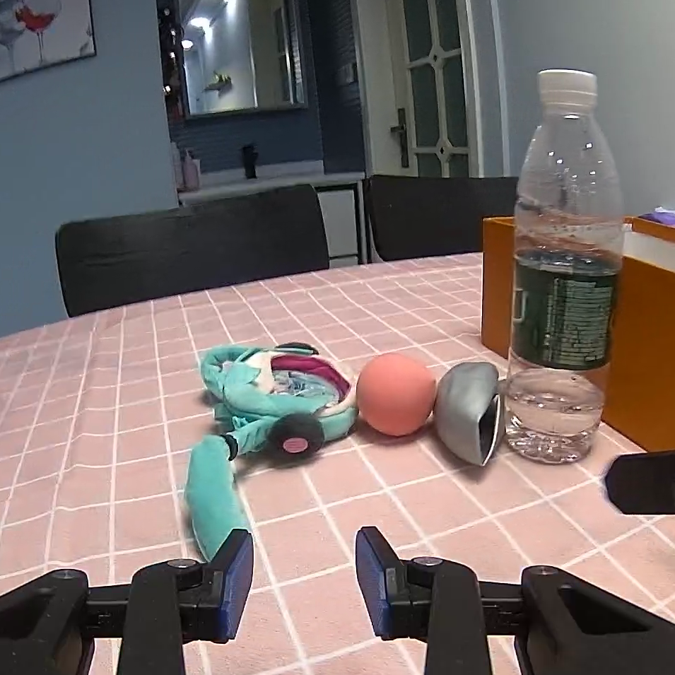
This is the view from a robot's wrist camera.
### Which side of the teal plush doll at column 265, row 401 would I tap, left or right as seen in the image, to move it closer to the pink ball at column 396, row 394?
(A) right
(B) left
B

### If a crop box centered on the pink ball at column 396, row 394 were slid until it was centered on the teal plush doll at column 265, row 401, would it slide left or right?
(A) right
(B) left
B

